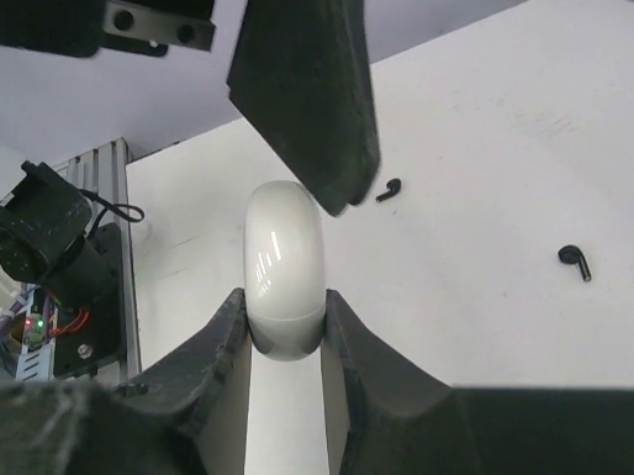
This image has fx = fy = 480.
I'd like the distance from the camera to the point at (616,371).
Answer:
Around 0.33 m
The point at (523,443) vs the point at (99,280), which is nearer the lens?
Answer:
The point at (523,443)
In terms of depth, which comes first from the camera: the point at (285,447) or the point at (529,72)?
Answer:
The point at (285,447)
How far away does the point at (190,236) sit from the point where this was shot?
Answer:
Around 0.52 m
